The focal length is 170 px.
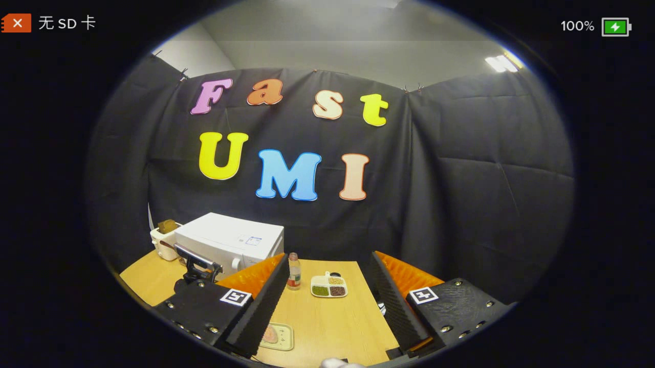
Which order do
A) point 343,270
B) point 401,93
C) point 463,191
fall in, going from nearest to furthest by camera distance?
point 463,191
point 343,270
point 401,93

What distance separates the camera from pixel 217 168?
0.769 meters

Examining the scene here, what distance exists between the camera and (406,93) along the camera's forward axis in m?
0.897

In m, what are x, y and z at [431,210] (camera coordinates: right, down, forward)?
(0.510, 0.133, 0.694)

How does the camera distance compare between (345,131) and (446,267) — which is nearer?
(446,267)

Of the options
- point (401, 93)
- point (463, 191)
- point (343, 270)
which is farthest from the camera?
point (401, 93)

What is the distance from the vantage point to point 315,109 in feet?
2.750

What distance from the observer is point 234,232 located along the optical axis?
1.784ft

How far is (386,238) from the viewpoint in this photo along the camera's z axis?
3.094 feet

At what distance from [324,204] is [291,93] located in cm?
75.9

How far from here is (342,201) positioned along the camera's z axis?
3.028 feet

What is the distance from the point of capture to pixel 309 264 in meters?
0.753

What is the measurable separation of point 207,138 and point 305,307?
3.519ft

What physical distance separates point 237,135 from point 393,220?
1.062 meters

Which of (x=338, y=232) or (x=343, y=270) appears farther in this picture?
(x=338, y=232)

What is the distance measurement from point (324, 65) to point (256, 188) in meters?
1.121

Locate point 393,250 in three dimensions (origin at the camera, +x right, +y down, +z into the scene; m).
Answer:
(0.419, 0.464, 0.929)

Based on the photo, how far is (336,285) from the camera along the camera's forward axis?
1.920 feet

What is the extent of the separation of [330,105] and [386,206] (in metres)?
0.756

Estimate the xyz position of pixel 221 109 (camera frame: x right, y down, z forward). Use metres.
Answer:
(-0.633, -0.524, 0.719)

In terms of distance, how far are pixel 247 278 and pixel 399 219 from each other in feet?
3.122

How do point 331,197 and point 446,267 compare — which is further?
point 331,197

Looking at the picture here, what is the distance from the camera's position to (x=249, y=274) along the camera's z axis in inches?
3.79
